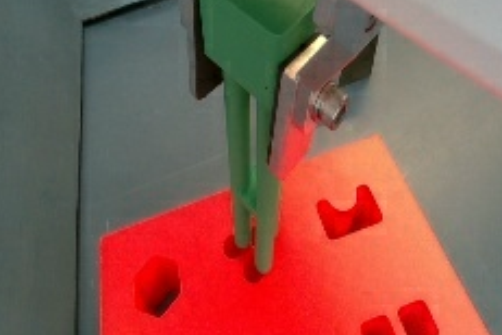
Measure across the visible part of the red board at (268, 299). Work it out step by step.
Actual span ≈ 23.7 cm
Edges: (103, 299), (468, 299)
Apparent span = 468 - 103 = 365 px
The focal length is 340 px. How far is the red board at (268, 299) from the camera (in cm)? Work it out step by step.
Distance from the camera = focal length · actual span / apparent span = 340 · 23.7 / 365 = 22.1 cm
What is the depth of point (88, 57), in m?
0.457
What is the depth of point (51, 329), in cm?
26.4
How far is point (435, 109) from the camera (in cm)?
34.1
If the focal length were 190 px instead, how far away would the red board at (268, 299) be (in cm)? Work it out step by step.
Distance from the camera = focal length · actual span / apparent span = 190 · 23.7 / 365 = 12.3 cm
